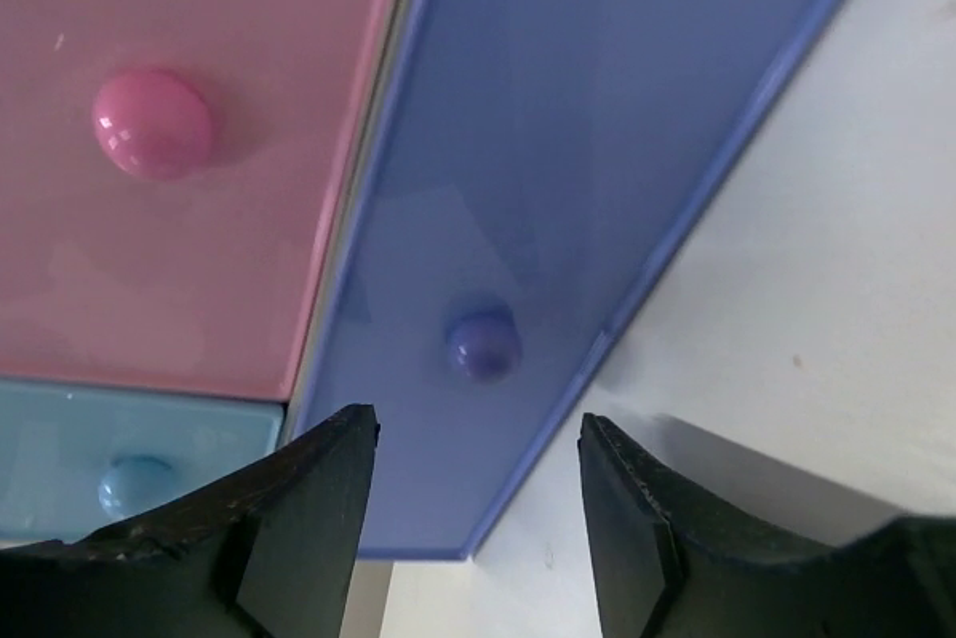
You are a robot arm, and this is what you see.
### Please report the distance between the lens and the small round pink knob. Report lengths in mm. Digits only.
113

### Does the blue drawer near (574,107) appear on the left or right relative to the tool tip?
right

### I need to center on the small round pink knob. Shift left or right?
left

### How much further along its pointing direction must the tool tip go to reach the level of the blue drawer near (574,107)? Report lengths in mm. Digits only.
38

